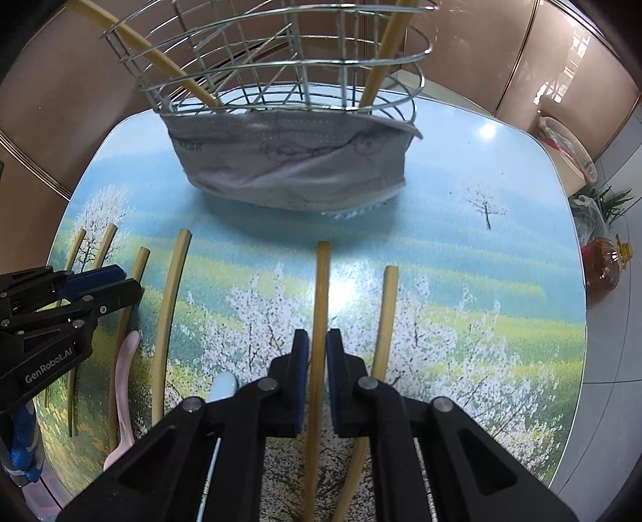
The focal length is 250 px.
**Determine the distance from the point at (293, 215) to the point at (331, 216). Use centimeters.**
2.4 centimeters

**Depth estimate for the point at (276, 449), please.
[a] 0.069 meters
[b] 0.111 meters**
[b] 0.111 meters

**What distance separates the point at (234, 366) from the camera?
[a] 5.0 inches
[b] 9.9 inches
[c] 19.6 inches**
[a] 5.0 inches

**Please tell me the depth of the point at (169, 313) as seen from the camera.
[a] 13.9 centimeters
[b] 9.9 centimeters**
[a] 13.9 centimeters

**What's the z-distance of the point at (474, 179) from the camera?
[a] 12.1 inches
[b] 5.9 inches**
[b] 5.9 inches

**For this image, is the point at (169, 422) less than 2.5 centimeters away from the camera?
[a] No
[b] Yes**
[a] No

